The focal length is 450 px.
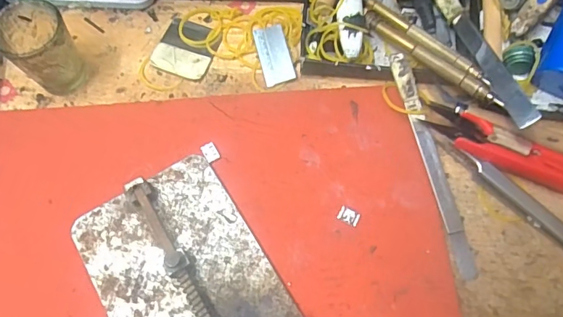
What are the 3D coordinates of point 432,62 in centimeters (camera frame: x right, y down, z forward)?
(8.6, -5.5, 25.9)

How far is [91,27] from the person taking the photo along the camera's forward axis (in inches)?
11.50

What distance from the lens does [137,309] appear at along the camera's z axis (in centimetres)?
22.4

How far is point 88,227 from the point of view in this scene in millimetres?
239

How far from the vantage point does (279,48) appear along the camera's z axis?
11.06 inches

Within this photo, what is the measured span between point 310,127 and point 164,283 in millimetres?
115

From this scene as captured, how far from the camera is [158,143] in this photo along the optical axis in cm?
26.2

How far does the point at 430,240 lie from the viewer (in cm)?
23.9

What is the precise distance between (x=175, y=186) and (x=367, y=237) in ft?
0.350

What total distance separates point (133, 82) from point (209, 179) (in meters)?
0.083

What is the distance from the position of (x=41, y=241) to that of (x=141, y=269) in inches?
2.18

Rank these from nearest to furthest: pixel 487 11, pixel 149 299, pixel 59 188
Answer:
1. pixel 149 299
2. pixel 59 188
3. pixel 487 11

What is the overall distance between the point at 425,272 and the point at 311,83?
0.127m

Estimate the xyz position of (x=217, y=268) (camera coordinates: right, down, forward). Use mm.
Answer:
(-33, 56, 231)

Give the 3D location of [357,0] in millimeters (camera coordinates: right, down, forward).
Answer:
(45, -93, 269)

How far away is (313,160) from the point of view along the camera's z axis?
255 millimetres

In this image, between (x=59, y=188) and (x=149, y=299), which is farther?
(x=59, y=188)

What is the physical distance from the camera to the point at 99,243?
0.236 metres

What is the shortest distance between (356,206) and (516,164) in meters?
0.090

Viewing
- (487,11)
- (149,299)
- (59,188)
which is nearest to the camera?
(149,299)

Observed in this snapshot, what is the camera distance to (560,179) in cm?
24.5

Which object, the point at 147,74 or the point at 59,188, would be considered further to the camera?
the point at 147,74

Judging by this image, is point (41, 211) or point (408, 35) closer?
point (41, 211)
